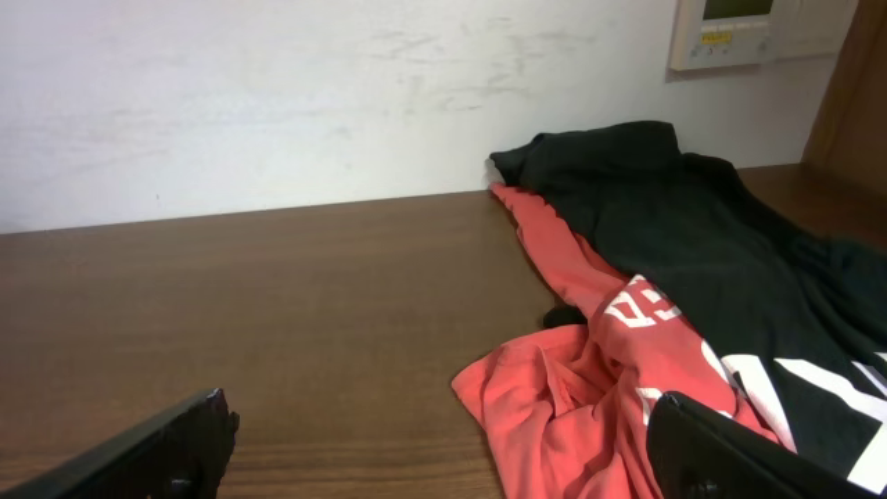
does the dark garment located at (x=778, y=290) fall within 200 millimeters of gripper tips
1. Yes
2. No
2. No
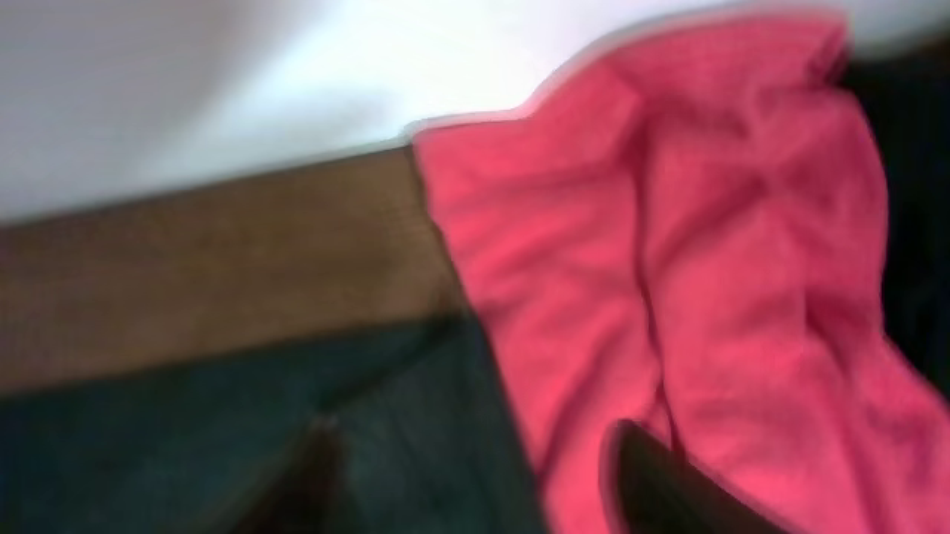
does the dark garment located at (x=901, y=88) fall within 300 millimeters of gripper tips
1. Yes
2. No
1. Yes
